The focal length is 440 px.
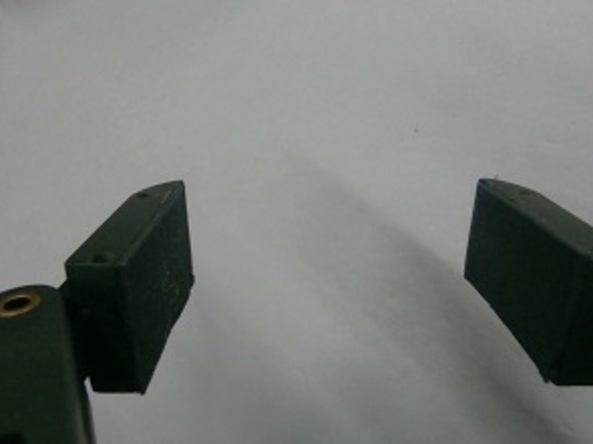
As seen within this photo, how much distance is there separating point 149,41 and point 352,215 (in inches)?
5.56

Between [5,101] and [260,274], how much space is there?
182 mm

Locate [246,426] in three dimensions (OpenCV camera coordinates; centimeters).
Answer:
(-1.5, 6.0, 12.8)

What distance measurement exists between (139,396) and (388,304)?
86 mm

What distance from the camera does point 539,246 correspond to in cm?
7.7

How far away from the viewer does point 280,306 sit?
13.9 cm

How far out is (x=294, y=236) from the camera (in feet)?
0.485

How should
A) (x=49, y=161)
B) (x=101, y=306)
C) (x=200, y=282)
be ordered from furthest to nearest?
(x=49, y=161), (x=200, y=282), (x=101, y=306)

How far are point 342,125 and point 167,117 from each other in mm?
78

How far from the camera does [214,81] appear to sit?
0.188 m

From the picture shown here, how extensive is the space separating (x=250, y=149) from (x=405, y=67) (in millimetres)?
66

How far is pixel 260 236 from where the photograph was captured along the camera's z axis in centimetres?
15.2

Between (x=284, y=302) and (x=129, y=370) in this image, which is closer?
(x=129, y=370)

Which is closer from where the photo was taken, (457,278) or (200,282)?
(457,278)

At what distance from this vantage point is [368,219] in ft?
0.466

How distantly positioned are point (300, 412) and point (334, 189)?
0.071 metres

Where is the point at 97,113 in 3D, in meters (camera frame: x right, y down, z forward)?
(-0.092, -0.050, 0.202)

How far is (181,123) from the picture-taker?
184mm

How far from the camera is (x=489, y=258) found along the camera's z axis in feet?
0.306

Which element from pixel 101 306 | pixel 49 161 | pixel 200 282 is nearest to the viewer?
pixel 101 306

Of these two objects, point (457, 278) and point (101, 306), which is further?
point (457, 278)

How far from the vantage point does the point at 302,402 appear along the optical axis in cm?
12.6

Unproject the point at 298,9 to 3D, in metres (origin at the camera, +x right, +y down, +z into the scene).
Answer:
(0.001, -0.094, 0.190)
